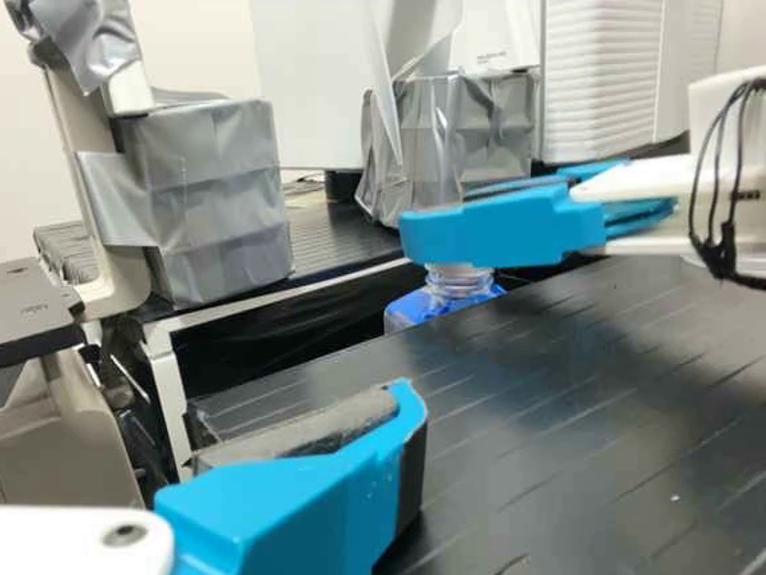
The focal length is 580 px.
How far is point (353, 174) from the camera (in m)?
0.641
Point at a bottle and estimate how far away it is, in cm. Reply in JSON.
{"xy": [459, 286], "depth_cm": 33.1}
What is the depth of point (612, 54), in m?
0.444
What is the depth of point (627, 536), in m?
0.144
